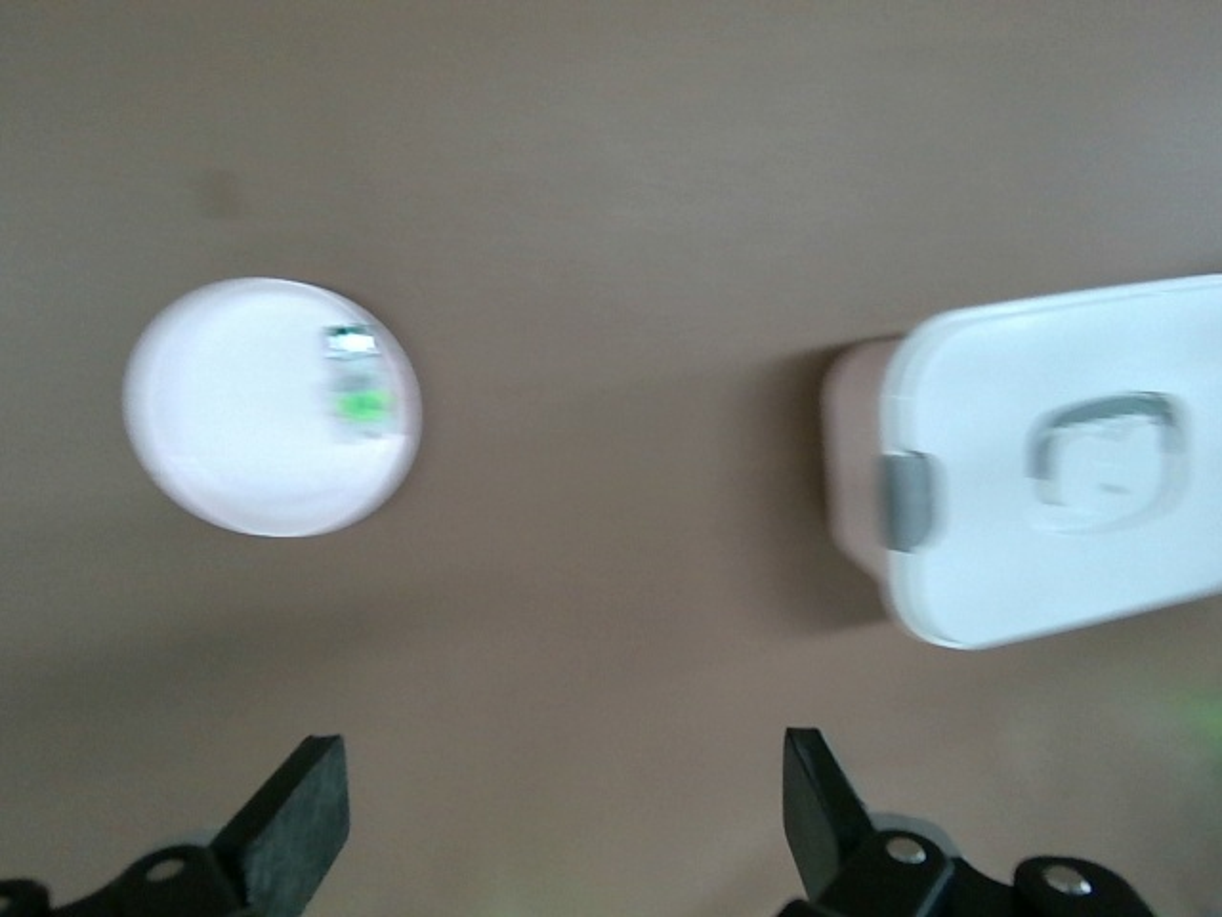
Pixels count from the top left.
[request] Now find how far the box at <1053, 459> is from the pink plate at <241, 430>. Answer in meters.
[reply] Straight line: 0.574 m.
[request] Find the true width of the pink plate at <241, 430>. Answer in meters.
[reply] Around 0.206 m, I'd say.
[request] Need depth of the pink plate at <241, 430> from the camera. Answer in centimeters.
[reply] Maybe 53.6 cm.
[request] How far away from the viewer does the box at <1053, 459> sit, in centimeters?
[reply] Close to 50.4 cm.
